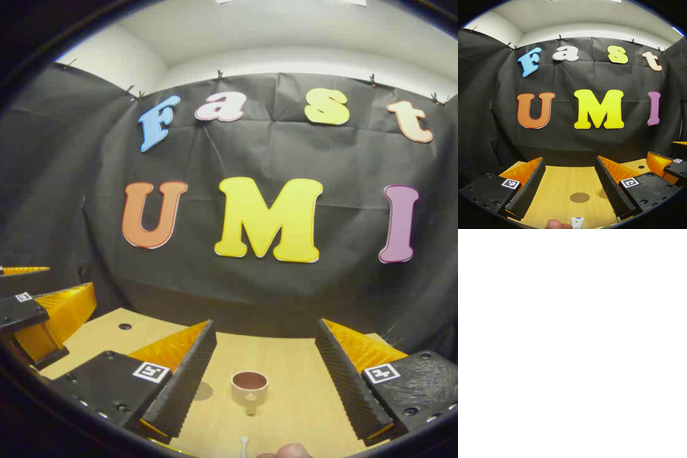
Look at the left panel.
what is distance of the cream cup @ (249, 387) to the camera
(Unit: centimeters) Roughly 32.5 cm.
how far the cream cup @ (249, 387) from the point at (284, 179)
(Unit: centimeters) Roughly 72.0 cm.
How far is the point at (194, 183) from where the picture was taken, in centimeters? Roughly 76.3 cm.
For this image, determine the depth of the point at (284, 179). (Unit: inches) Roughly 26.8 in.
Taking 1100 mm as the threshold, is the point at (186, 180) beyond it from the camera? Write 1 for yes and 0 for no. 0
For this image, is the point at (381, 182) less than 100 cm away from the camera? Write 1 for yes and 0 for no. 1
